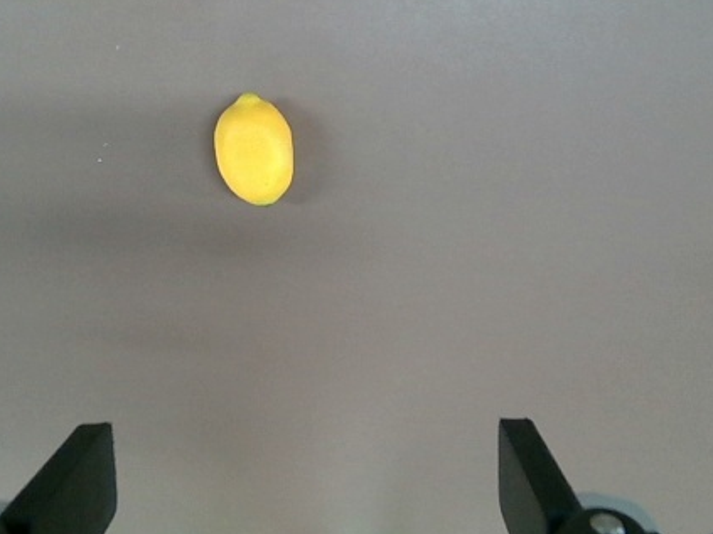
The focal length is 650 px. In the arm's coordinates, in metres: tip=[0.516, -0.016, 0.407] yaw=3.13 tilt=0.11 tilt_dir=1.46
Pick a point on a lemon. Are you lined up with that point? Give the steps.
Lemon: pixel (253, 137)
Going straight down, the gripper lands at: (337, 159)
Gap right in the image ≈ -0.065 m
Gap up in the image ≈ 0.026 m
Image right, in the arm's axes = (cos(yaw), sin(yaw)) = (cos(3.13), sin(3.13)) = (-1.000, 0.012)
Image up, in the arm's axes = (-sin(yaw), cos(yaw)) = (-0.012, -1.000)
Move = gap right · image right + gap up · image up = -0.065 · (-1.000, 0.012) + 0.026 · (-0.012, -1.000) = (0.065, -0.027) m
Goal = tip + move = (0.516, -0.016) + (0.065, -0.027) = (0.581, -0.043) m
Length of the move = √(0.065² + (-0.027)²) = 0.070 m
Lined up (within 0.02 m)? 0.070 ≥ 0.02, so no
